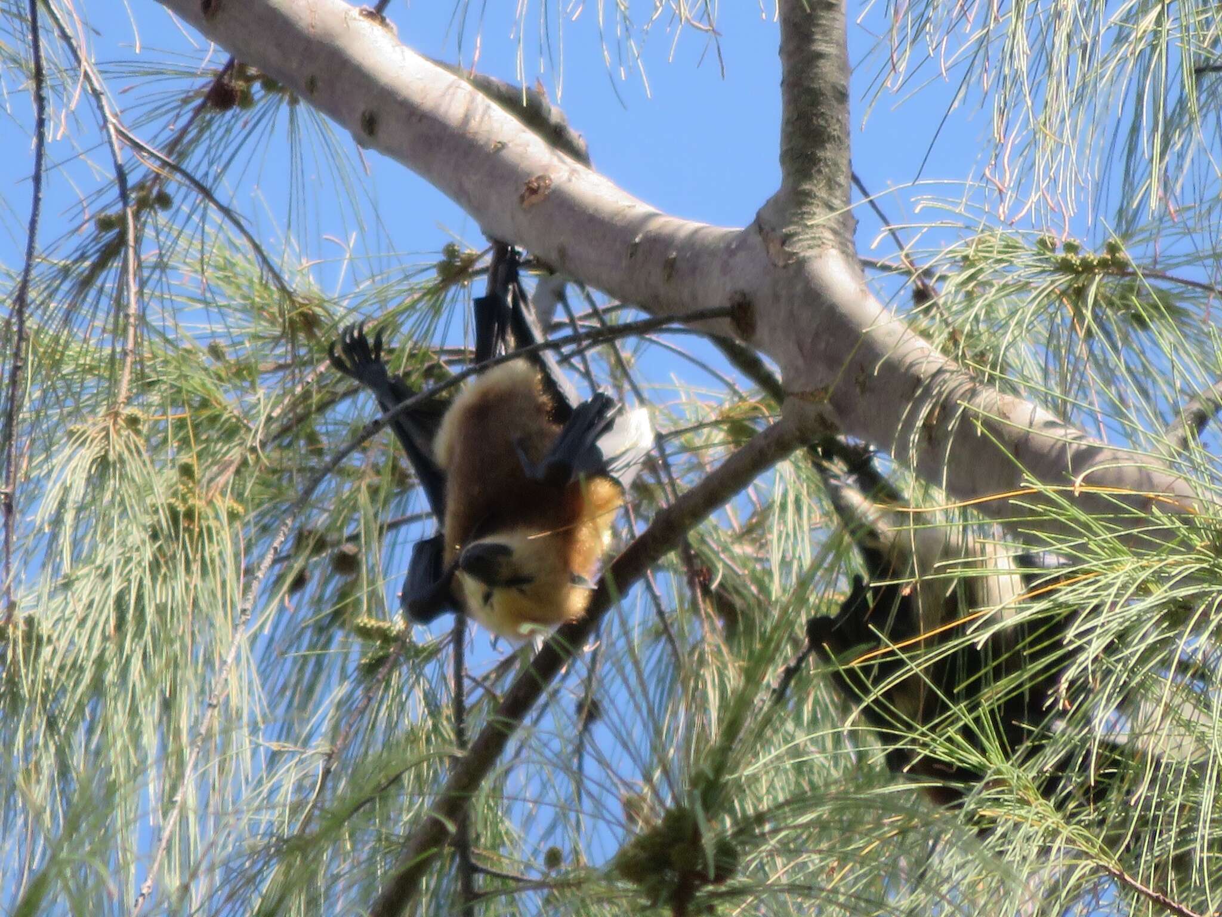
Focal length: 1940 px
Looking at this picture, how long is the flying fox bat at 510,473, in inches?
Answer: close to 10.2 inches
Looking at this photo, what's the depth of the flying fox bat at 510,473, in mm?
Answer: The depth is 1334 millimeters.
